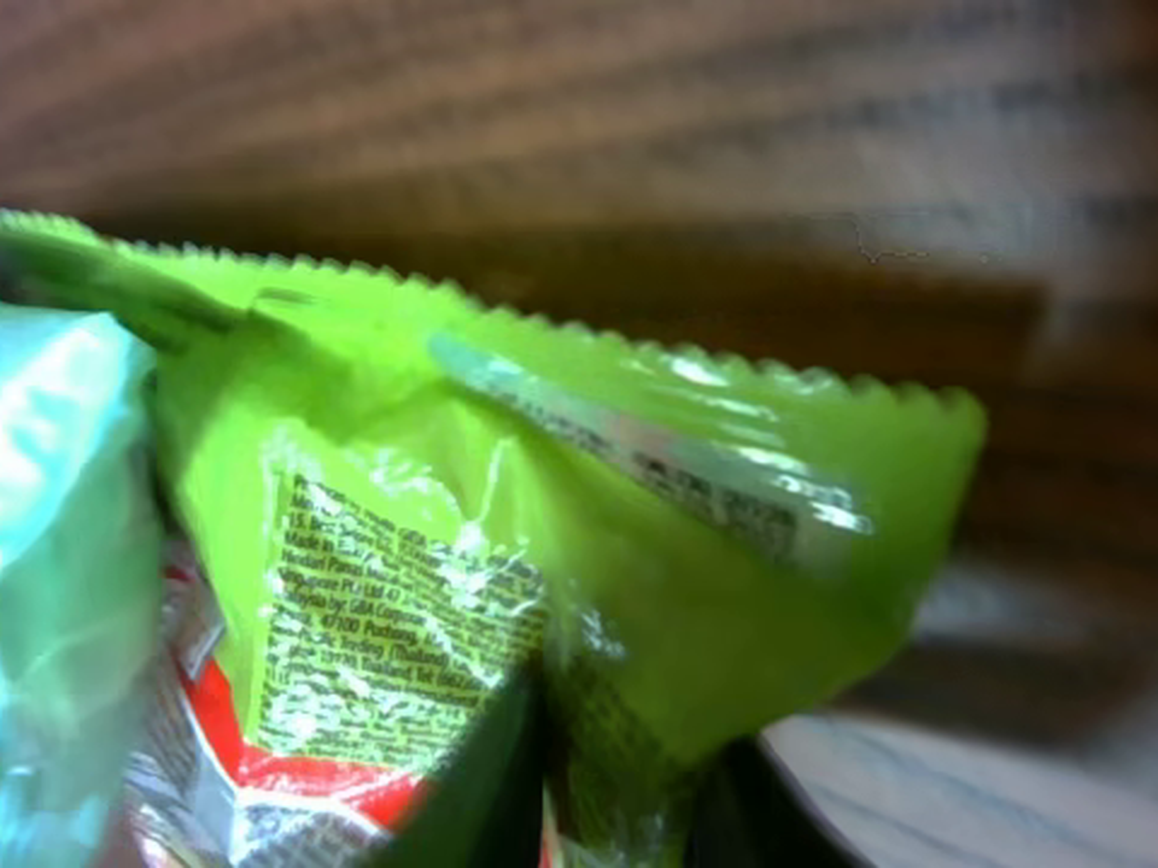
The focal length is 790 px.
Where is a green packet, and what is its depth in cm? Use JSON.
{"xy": [483, 485], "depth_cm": 8.5}
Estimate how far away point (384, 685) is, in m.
0.092
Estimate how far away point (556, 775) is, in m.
0.083
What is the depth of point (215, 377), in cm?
9.8
